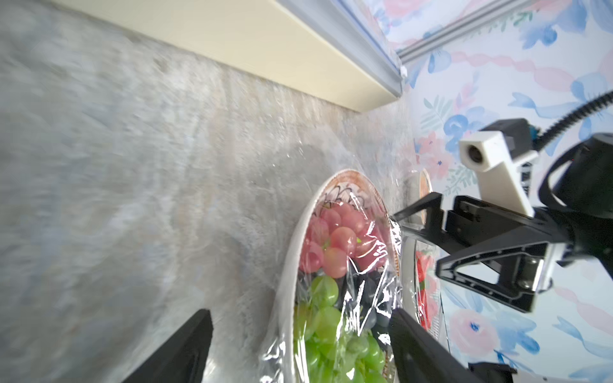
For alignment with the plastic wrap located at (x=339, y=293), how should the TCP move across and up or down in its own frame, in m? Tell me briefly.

Move 0.023 m right and 0.023 m down.

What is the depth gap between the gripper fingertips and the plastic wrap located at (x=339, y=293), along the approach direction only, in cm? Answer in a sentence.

In the gripper's forward direction, the gap from the tips to the plastic wrap located at (x=339, y=293) measures 3.1 cm.

